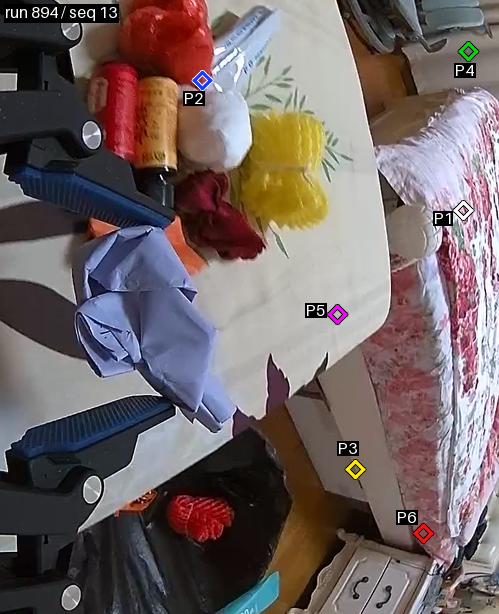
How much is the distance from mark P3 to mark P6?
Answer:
approx 47.8 cm
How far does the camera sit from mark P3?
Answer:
123.1 cm.
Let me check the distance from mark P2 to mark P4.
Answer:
Looks like 282.1 cm.
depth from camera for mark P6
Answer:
124.3 cm from the camera.
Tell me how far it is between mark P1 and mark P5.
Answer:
Approximately 53.9 cm.
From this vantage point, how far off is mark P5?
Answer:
Approximately 33.3 cm.
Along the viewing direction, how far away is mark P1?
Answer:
67.9 cm or so.
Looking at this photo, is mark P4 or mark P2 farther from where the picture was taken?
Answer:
Probably mark P4.
